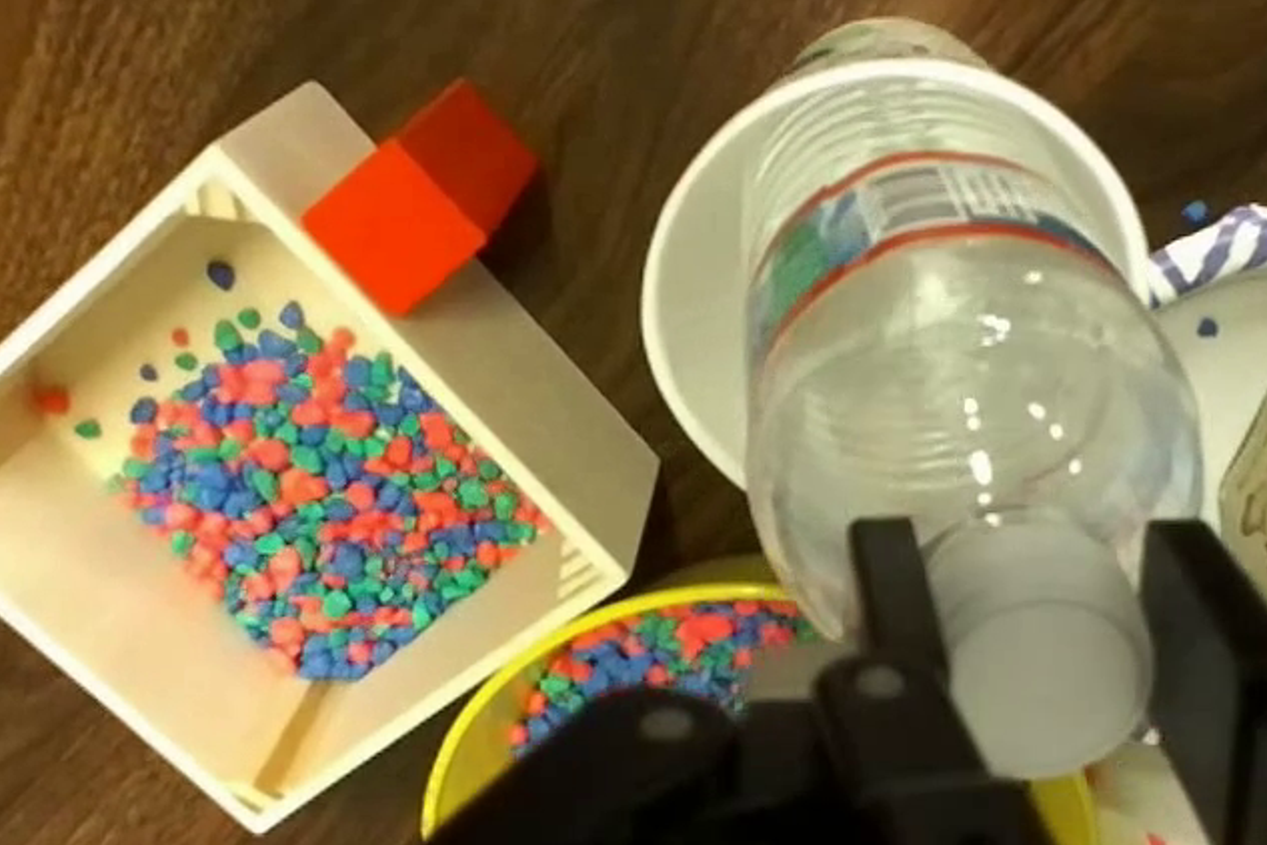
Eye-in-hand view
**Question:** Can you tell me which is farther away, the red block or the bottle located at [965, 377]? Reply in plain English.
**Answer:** I'd go with the red block.

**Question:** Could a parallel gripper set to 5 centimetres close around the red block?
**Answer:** yep

